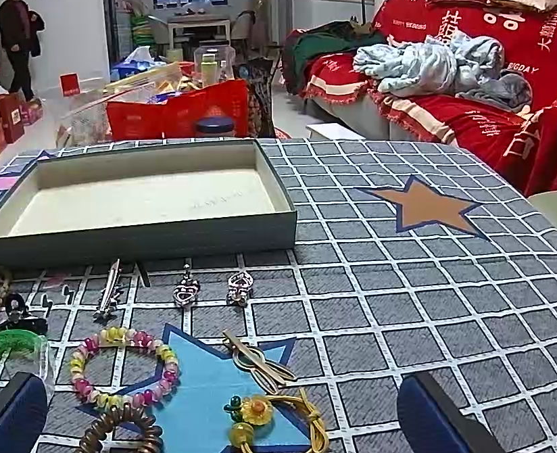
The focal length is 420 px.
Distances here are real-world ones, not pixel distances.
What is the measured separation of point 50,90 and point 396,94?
13.326ft

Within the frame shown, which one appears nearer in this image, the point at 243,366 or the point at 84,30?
the point at 243,366

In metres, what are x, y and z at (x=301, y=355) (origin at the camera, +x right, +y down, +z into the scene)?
(0.016, 0.081, 0.254)

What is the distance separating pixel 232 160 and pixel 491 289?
13.38 inches

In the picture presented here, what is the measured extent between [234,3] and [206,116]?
18.107 feet

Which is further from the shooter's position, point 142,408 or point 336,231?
point 336,231

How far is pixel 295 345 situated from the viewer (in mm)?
262

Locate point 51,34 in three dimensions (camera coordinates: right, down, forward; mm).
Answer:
(-2503, -2282, 3909)

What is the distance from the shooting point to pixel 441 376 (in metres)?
0.240

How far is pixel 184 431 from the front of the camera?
0.199 meters

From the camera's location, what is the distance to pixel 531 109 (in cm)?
142.0

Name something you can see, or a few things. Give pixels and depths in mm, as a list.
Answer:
- tray (137, 229): 321 mm
- checked cloth (434, 338): 270 mm

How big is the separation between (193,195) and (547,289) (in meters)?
0.376

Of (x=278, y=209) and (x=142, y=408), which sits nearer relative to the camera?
(x=142, y=408)

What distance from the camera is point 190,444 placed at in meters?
0.192

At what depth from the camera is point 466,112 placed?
1297 mm

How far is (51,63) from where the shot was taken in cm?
403.9

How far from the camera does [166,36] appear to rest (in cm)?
553.5
